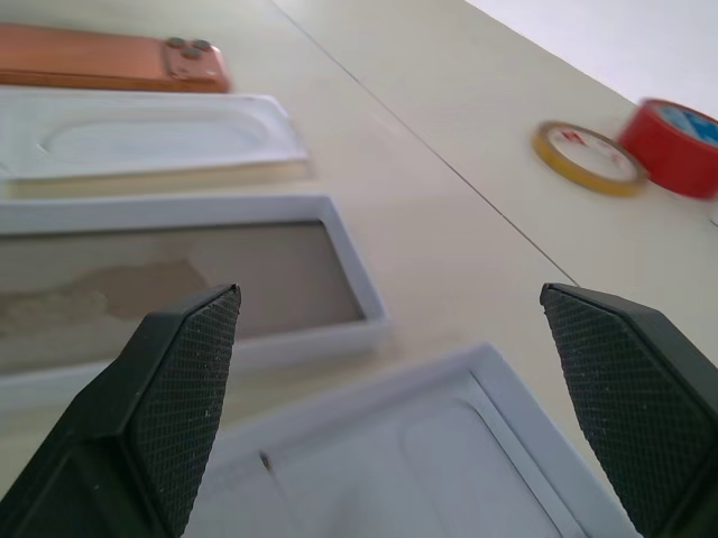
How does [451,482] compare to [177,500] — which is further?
[451,482]

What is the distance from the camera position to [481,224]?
298 millimetres

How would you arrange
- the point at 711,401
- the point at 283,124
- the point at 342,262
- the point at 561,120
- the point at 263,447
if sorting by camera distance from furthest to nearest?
the point at 561,120 > the point at 283,124 > the point at 342,262 > the point at 263,447 > the point at 711,401

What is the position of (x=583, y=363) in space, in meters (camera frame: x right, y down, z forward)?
(0.044, 0.018, 0.084)

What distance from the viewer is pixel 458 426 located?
0.612ft

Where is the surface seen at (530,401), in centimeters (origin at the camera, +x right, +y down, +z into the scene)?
(7.8, 5.9, 19.4)

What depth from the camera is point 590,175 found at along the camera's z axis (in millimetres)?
372

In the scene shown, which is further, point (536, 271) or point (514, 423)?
point (536, 271)

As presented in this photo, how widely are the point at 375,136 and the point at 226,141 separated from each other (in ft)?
0.39

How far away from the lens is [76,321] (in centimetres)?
18.4

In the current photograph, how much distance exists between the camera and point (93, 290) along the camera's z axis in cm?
19.7

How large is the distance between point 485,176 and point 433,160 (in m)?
0.04

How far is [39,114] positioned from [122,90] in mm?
62

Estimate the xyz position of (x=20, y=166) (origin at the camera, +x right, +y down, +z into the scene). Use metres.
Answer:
(-0.182, -0.056, 0.239)

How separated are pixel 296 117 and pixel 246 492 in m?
0.28

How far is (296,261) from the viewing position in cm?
23.4

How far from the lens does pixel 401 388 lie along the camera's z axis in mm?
186

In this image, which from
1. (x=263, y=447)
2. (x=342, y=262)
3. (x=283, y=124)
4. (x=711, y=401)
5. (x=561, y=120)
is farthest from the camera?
(x=561, y=120)

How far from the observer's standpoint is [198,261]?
221mm

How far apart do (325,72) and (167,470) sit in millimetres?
421

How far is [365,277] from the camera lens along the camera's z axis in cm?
22.5

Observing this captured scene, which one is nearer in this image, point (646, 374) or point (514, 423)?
point (646, 374)

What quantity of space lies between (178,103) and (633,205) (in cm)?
37.1
